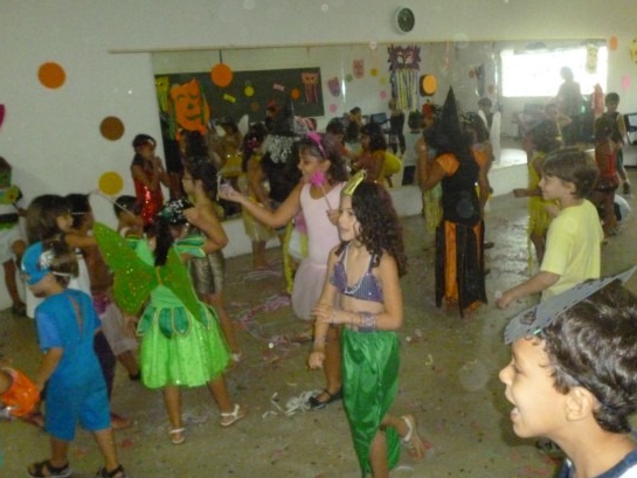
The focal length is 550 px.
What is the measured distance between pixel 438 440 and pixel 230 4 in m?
5.42

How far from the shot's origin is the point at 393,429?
8.51 feet

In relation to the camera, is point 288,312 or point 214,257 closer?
point 214,257

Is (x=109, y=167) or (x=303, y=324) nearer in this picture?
(x=303, y=324)

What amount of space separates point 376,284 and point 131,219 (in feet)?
7.13

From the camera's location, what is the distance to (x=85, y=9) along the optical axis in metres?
5.69

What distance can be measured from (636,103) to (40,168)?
445 inches

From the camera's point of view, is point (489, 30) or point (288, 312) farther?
point (489, 30)

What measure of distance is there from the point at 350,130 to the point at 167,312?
5.23 m

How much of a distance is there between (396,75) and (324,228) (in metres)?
5.44

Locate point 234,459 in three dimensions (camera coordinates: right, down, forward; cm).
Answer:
(-46, 121, 302)

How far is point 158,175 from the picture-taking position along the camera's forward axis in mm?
5990

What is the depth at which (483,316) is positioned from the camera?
4.66m

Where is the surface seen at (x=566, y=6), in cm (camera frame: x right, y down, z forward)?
(442, -415, 980)

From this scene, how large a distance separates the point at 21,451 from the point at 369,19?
6524mm

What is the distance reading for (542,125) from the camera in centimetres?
482

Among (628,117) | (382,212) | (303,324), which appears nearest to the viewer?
(382,212)

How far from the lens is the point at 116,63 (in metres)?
5.96

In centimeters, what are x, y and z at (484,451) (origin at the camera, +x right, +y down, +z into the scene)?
(88, 113, 293)

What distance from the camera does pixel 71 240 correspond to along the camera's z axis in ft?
10.3

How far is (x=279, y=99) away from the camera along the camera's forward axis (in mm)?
7144

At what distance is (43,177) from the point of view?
5.76 metres

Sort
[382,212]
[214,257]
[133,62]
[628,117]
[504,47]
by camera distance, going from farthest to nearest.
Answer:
[628,117], [504,47], [133,62], [214,257], [382,212]
